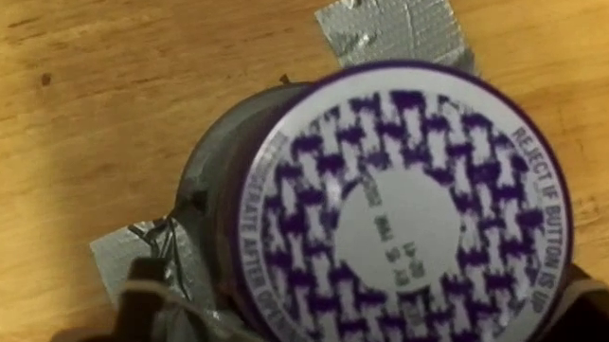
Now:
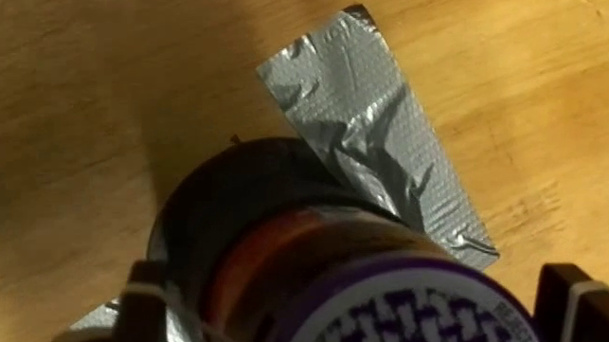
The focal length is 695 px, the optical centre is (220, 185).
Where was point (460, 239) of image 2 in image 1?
hidden
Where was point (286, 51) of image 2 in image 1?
[347, 0]
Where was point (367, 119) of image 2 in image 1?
hidden
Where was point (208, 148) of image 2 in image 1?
[256, 84]
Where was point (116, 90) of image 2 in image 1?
[176, 14]
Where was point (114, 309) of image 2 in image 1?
[135, 233]
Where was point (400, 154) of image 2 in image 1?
hidden
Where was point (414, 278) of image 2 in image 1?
[420, 76]
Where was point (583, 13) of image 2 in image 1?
out of view
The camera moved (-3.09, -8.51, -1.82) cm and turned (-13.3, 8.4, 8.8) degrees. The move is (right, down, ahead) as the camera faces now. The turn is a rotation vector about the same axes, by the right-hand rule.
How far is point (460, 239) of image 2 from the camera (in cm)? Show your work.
Same point in image 1: hidden, so can't triangulate
Depth by eye ≈ 29.5 cm
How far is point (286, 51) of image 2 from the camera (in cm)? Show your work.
Same point in image 1: (347, 0)
Lens distortion: small
With the camera's turn undone = (347, 0) rotated by (13.3, -8.4, -8.8) degrees = (206, -195)
Disparity in y = -195 - 51 = -246 px
Pixels from centre = -195 - 185 = -380 px
Depth = (focal length × move down - pixels from centre × move ahead) / disparity = (695 × (-8.51) - (-380) × (-1.82)) / (-246) = (-5914.45 - 691.6) / (-246) = -6606.05 / (-246) = 26.9 cm
